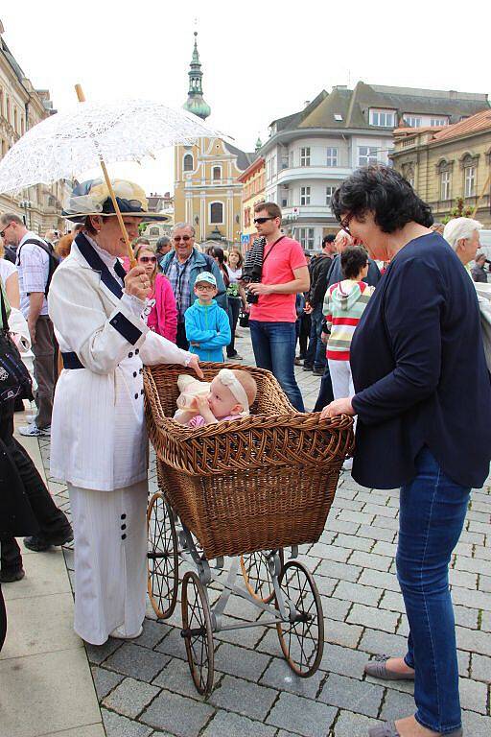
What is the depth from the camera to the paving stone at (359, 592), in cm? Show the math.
Edge pixels: (336, 589), (380, 595)
Physical span across the line of sight: about 24.9 cm
Span in the image = sqrt((380 - 336)^2 + (595 - 589)^2) = 44 px
Focal length: about 680 px
Distance from the camera = focal length * physical span / span in the image = 680 * 24.9 / 44 = 384.8 cm
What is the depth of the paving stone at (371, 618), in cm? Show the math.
Edge pixels: (349, 613), (400, 624)
Physical span across the line of sight: about 27.2 cm
Span in the image = sqrt((400 - 349)^2 + (624 - 613)^2) = 52 px
Distance from the camera = focal length * physical span / span in the image = 680 * 27.2 / 52 = 355.7 cm
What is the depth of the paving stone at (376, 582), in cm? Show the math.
Edge pixels: (357, 582), (400, 588)
Physical span across the line of sight: about 25.0 cm
Span in the image = sqrt((400 - 357)^2 + (588 - 582)^2) = 43 px
Distance from the camera = focal length * physical span / span in the image = 680 * 25.0 / 43 = 395.3 cm
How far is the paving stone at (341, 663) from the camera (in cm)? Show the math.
Edge pixels: (324, 651), (367, 662)
Physical span across the line of sight: about 20.7 cm
Span in the image = sqrt((367 - 324)^2 + (662 - 651)^2) = 44 px
Distance from the camera = focal length * physical span / span in the image = 680 * 20.7 / 44 = 319.9 cm
